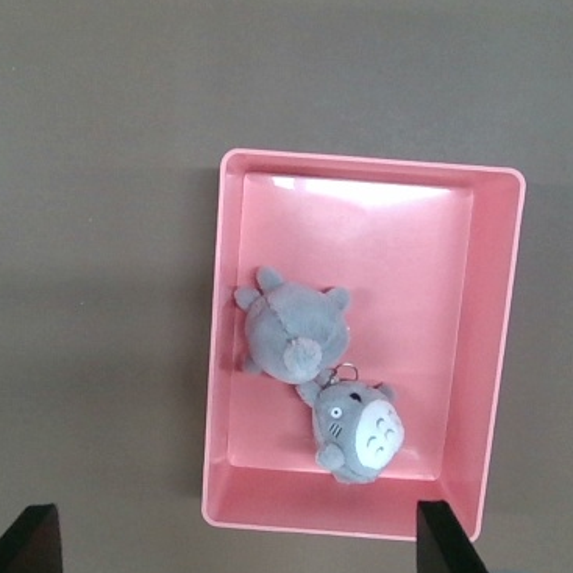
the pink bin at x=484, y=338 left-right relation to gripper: right
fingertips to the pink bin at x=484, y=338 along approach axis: 0.358 meters
